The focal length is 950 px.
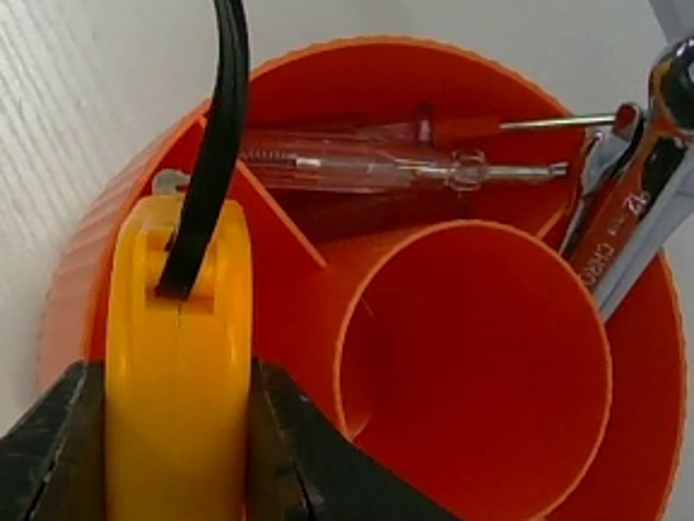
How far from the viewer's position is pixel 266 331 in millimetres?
207

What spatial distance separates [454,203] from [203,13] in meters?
0.113

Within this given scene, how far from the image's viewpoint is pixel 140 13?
28.7cm

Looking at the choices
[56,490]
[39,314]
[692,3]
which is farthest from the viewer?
[692,3]

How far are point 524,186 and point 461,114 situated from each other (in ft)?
0.074

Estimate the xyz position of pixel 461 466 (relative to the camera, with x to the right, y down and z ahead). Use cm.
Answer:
(2.4, 4.6, 21.8)

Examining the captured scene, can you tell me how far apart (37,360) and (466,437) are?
0.395 feet

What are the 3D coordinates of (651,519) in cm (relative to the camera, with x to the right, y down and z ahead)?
(7.0, 6.1, 23.8)

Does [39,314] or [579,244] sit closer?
[579,244]

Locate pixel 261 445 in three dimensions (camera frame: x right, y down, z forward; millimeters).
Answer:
(-10, 22, 115)

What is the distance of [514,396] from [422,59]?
7.8cm

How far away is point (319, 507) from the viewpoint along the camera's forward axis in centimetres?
8.7

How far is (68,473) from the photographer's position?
0.309 feet

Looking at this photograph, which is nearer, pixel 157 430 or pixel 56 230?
pixel 157 430

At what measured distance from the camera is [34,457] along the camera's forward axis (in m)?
0.096

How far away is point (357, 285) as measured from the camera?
7.18 inches

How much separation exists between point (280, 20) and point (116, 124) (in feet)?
0.216

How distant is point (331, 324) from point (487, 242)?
1.52 inches

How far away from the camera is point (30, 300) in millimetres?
267

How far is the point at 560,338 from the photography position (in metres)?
0.211

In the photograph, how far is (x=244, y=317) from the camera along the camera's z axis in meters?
0.132

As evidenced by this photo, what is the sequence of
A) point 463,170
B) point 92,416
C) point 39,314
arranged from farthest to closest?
point 39,314
point 463,170
point 92,416

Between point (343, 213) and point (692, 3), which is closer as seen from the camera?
point (343, 213)
